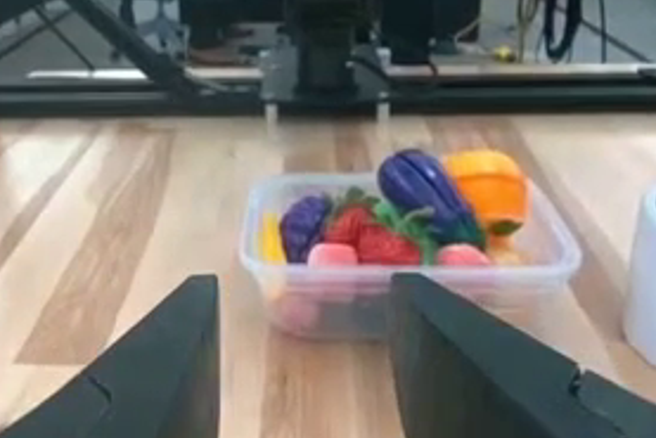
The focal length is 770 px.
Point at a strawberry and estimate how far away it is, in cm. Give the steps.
Pixel: (384, 249)
Endpoints: (356, 245), (415, 245)
Size in pixels = 415 − 356 = 59 px
Real size ≈ 3.0 cm
Distance from the camera = focal length × real size ÷ size in pixels = 770 × 3.0 ÷ 59 = 39.2 cm
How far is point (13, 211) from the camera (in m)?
0.581
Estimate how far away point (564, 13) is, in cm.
150.6
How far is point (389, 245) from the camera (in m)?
0.394
